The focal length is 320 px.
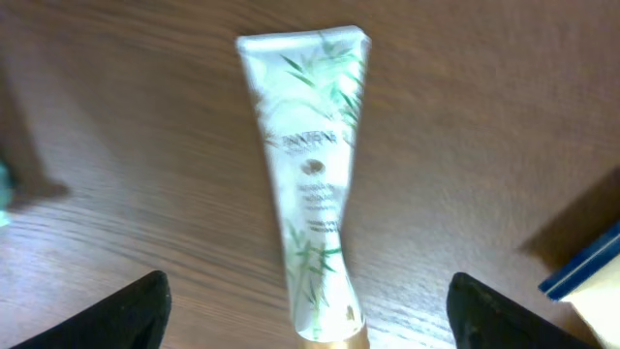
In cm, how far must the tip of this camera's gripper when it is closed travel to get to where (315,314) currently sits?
17.1

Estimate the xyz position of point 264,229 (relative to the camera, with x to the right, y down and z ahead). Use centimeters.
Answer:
(-3.1, 4.2, 23.4)

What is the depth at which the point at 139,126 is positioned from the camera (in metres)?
0.22

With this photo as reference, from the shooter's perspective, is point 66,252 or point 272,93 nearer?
point 272,93

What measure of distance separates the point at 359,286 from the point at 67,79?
0.26 meters

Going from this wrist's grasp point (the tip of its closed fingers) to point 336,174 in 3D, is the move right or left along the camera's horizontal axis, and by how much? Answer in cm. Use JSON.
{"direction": "right", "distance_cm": 2.1}

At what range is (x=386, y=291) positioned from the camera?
24.0cm

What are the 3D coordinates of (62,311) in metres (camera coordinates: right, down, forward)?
(-0.205, 0.116, 0.261)

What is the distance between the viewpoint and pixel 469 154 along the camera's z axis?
21.5 cm

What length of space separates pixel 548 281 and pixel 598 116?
4.60 inches

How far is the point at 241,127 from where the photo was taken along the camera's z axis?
0.720ft

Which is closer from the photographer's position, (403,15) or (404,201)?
(403,15)

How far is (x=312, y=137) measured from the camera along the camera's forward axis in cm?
21.7

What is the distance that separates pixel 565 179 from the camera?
215 mm

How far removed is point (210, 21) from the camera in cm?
20.5

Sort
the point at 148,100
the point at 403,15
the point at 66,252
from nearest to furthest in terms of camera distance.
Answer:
1. the point at 403,15
2. the point at 148,100
3. the point at 66,252

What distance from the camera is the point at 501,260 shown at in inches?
9.03

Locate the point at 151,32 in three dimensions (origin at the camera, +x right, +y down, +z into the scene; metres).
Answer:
(-0.104, -0.094, 0.209)

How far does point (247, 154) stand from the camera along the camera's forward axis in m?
0.22

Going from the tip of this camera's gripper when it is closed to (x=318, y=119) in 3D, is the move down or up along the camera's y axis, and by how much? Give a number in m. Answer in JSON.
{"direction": "up", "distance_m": 0.071}

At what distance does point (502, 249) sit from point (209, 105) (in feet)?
0.77

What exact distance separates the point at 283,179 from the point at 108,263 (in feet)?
0.52

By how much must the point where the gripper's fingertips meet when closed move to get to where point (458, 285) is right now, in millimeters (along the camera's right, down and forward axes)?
(43, -3, -6)

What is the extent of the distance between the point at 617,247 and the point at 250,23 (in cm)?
27.5

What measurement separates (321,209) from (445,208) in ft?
0.29

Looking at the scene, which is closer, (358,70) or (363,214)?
(358,70)

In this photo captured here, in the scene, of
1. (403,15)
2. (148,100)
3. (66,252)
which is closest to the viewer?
(403,15)
